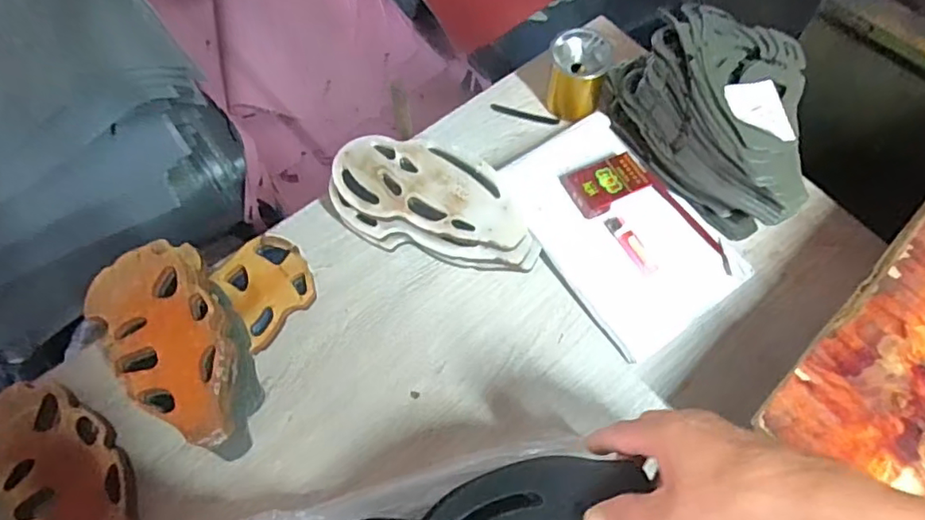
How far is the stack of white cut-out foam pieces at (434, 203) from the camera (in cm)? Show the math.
Endpoints: (329, 199), (539, 245)
Physical size ≈ 25.1 cm
Apparent size = √((539 - 329)² + (245 - 199)²) = 215 px
Focal length ≈ 580 px
Distance = focal length · physical size / apparent size = 580 · 25.1 / 215 = 67.7 cm
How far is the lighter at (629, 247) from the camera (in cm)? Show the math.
Endpoints: (610, 217), (652, 272)
Physical size ≈ 8.1 cm
Apparent size = √((652 - 610)² + (272 - 217)²) = 69 px
Distance = focal length · physical size / apparent size = 580 · 8.1 / 69 = 68.1 cm
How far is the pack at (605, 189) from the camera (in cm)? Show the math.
Endpoints: (573, 202), (637, 163)
Physical size ≈ 9.1 cm
Apparent size = √((637 - 573)² + (202 - 163)²) = 75 px
Distance = focal length · physical size / apparent size = 580 · 9.1 / 75 = 70.4 cm
